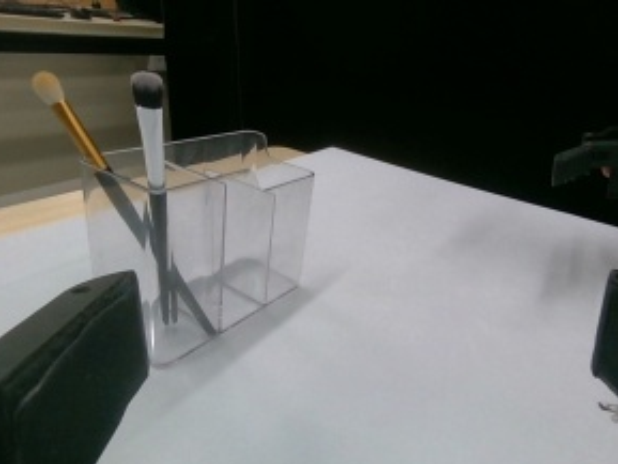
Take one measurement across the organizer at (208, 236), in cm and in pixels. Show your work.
True span ≈ 12.9 cm
Opposite edges: (92, 265), (305, 231)
Apparent span = √((305 − 92)² + (265 − 231)²) = 216 px
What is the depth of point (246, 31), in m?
1.432
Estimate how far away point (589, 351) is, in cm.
31.5
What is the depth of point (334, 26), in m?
1.366
